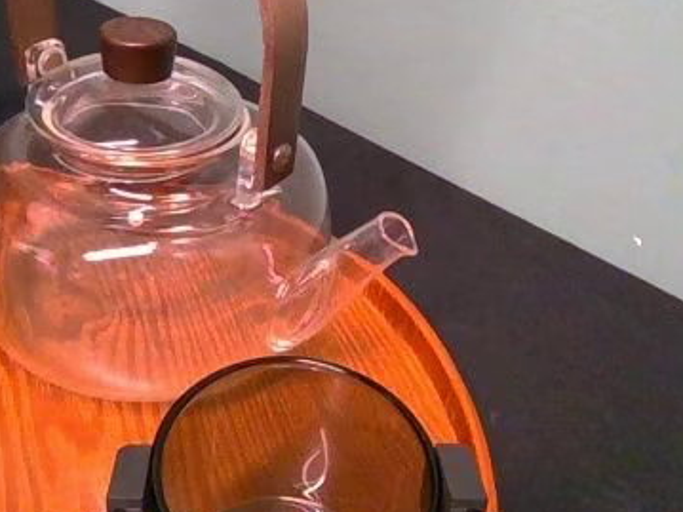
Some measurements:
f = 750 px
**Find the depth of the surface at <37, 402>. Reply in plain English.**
Depth: 266 millimeters.

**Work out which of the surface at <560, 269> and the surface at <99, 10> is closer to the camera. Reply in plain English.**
The surface at <560, 269> is nearer.

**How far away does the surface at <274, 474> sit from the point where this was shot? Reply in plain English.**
I'd estimate 204 millimeters.

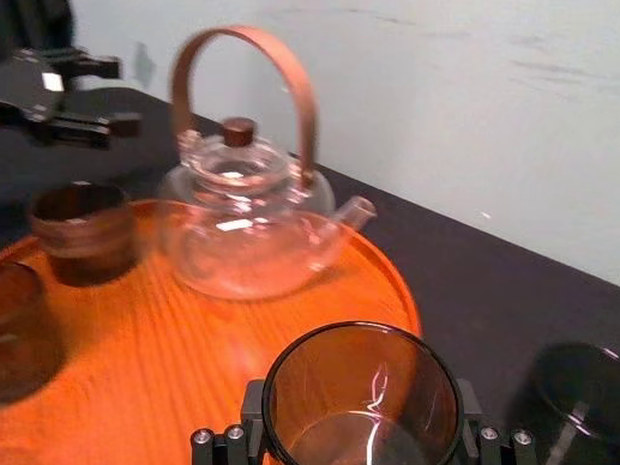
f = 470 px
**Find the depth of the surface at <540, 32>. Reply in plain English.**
Depth: 383 millimeters.

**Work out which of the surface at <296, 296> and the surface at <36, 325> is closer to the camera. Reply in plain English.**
The surface at <36, 325> is nearer.

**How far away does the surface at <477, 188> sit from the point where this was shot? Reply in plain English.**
I'd estimate 471 millimeters.

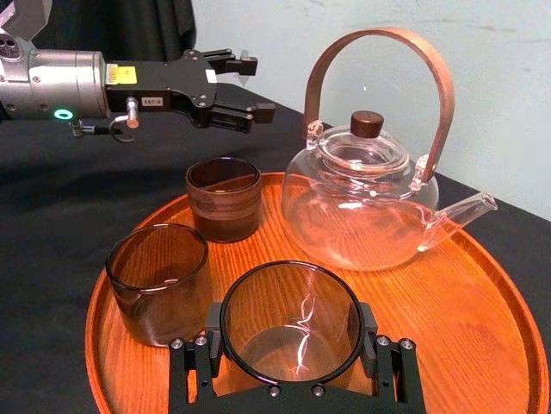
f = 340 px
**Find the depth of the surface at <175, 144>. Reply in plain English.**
Depth: 525 millimeters.

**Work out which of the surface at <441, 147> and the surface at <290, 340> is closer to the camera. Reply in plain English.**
The surface at <290, 340> is nearer.

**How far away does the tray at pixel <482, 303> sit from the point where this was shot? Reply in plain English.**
I'd estimate 272 millimeters.

